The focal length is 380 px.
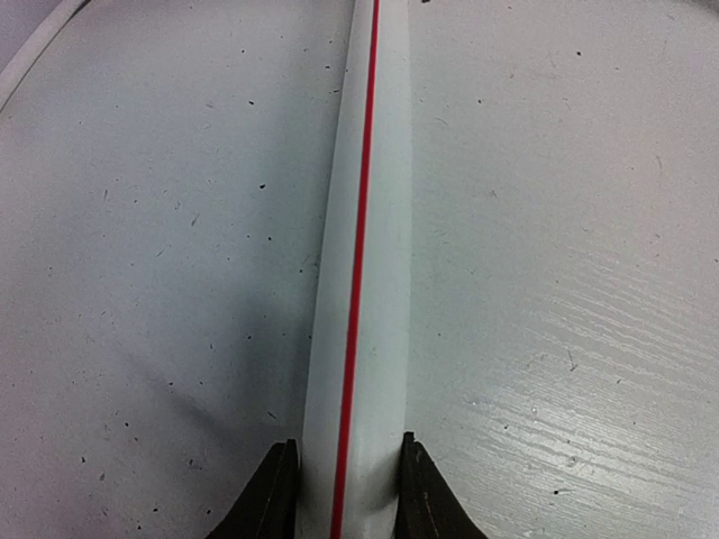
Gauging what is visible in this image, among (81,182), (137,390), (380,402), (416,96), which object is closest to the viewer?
(380,402)

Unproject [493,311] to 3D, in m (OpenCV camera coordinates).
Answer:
(0.043, 0.015, 0.108)

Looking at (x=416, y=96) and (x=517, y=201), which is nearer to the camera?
(x=517, y=201)

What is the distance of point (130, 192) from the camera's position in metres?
0.154

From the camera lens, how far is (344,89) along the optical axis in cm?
14.7

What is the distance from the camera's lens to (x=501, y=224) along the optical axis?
0.119 metres

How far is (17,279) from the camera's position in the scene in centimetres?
15.2

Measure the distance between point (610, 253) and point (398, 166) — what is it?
3.13 inches

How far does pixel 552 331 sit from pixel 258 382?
9.0 centimetres

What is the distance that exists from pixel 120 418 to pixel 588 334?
6.29 inches

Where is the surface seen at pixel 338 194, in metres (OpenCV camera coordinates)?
(-0.004, -0.022, 0.124)

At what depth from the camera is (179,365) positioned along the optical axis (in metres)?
0.118

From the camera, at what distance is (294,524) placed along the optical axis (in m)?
0.077

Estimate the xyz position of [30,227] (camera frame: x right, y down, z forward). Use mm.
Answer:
(-181, -20, 165)

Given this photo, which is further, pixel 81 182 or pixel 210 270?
pixel 81 182

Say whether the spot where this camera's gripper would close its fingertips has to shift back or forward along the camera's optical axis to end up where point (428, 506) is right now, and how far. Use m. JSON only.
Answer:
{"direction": "back", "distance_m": 0.028}

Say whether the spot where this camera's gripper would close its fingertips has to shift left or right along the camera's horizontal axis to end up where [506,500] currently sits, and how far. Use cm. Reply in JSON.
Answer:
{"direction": "right", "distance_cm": 4.3}

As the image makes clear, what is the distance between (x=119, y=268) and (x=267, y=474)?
0.108m

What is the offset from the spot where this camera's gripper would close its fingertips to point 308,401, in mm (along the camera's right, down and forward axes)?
(-11, -15, 4)

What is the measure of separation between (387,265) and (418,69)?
98 mm

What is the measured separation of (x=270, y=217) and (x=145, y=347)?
6.6cm

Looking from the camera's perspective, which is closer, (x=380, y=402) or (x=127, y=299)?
(x=380, y=402)

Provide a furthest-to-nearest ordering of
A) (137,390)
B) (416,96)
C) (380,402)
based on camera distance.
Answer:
(416,96) → (137,390) → (380,402)

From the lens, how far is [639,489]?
78 millimetres

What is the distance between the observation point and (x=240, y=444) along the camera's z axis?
0.105 m

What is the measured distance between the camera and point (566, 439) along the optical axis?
90 mm

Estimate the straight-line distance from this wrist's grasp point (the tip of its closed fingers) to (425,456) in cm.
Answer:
2.1
